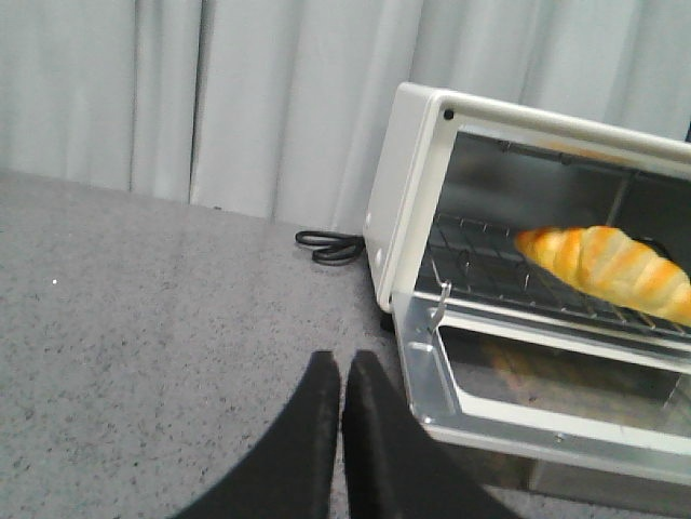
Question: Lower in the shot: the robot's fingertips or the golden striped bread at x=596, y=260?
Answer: the robot's fingertips

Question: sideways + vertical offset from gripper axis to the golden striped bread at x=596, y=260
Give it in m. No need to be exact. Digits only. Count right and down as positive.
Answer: 0.19, 0.09

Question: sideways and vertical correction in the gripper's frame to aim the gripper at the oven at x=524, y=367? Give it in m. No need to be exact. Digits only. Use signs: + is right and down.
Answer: 0.15, 0.18

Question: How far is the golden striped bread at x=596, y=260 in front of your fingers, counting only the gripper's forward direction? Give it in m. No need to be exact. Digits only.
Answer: 0.27

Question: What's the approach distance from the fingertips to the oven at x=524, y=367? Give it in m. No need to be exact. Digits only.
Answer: 0.28

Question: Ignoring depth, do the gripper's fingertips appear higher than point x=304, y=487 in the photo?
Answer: yes

